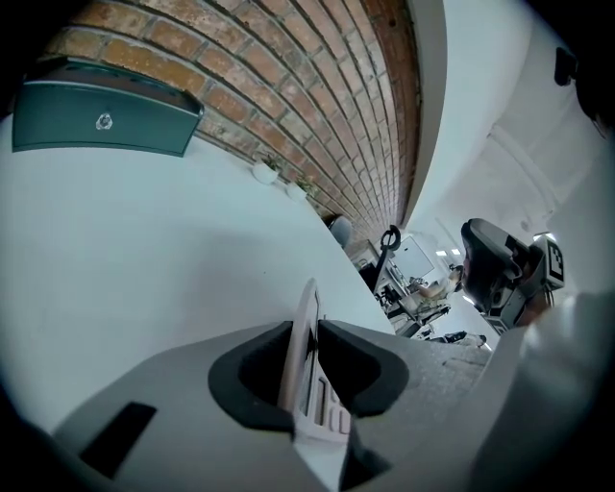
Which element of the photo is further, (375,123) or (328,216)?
(328,216)

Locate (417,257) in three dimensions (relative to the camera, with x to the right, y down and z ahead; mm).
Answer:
(2716, 271, 3070)

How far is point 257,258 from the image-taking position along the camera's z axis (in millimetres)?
166

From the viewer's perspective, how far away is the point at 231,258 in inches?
5.38

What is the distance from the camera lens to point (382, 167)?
72.2 centimetres

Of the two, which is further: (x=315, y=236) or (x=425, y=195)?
(x=425, y=195)

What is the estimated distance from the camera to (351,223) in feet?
3.567

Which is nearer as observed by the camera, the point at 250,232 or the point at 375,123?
the point at 250,232

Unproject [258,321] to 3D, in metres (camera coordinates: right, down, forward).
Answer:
(-0.043, 0.066, 0.114)

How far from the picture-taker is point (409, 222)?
2.075 meters

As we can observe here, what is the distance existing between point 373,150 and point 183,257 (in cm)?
77.2

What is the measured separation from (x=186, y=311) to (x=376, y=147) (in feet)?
2.644

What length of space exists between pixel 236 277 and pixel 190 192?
0.122 metres

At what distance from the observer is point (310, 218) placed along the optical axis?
441 mm

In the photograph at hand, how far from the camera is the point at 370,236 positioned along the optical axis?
1.991 metres

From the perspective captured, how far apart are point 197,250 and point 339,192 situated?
737 millimetres

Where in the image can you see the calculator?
(321, 404)

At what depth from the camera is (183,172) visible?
150 mm
